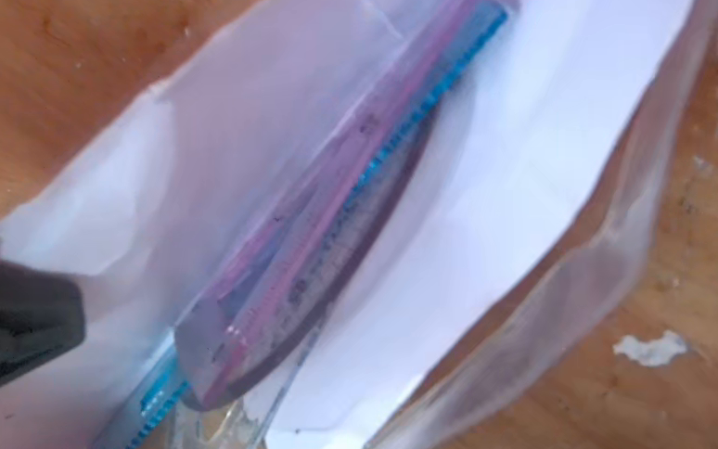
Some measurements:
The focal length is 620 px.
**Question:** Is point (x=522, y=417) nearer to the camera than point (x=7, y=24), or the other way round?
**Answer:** point (x=522, y=417)

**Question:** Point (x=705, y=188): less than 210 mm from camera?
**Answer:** Yes.

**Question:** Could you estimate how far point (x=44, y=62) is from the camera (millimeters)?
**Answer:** 237

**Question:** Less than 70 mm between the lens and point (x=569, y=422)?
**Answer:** No.

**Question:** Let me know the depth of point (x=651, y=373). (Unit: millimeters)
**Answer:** 118

